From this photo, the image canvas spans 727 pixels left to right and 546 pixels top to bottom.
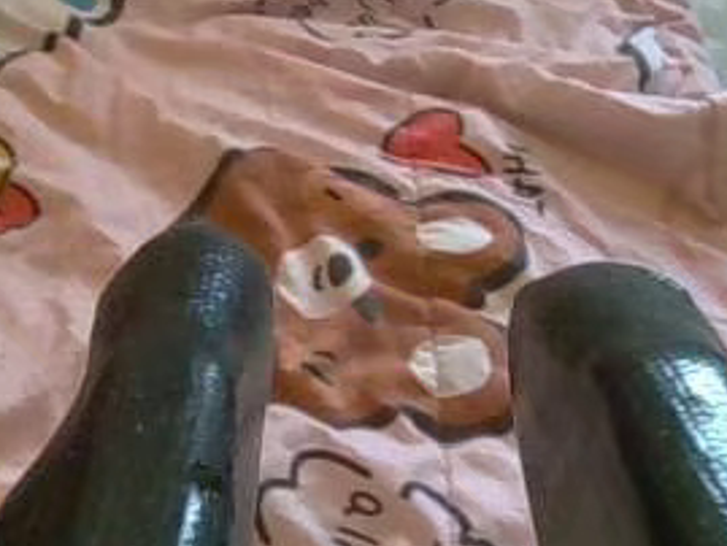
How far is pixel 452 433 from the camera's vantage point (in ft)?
1.68

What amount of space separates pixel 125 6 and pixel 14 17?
0.08m

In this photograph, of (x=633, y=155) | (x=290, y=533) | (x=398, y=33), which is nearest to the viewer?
(x=290, y=533)

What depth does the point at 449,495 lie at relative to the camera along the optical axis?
483 mm

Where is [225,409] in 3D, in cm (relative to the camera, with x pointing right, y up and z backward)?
(-1.0, -1.0, -7.6)

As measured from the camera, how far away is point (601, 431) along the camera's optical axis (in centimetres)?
7.6

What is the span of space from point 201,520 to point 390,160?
23.42 inches

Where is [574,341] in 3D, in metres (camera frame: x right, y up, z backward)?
(0.016, -0.005, -0.087)

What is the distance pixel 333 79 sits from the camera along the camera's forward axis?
0.70m

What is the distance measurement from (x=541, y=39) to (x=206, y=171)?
307 millimetres

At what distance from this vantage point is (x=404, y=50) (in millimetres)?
740

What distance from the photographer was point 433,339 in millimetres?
549

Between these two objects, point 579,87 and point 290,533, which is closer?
point 290,533

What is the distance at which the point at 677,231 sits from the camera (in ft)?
2.16

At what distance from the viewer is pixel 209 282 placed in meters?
0.09

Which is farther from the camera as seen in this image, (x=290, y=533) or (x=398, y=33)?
(x=398, y=33)

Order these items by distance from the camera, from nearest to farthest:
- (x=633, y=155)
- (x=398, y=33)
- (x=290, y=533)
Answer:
1. (x=290, y=533)
2. (x=633, y=155)
3. (x=398, y=33)

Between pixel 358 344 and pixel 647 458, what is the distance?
0.47 meters

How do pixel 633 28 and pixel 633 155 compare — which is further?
pixel 633 28

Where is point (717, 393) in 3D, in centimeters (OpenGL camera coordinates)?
(2.3, -0.8, -7.4)

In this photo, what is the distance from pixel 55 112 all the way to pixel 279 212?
150mm

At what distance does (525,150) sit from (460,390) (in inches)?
8.36

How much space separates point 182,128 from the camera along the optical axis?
0.63m
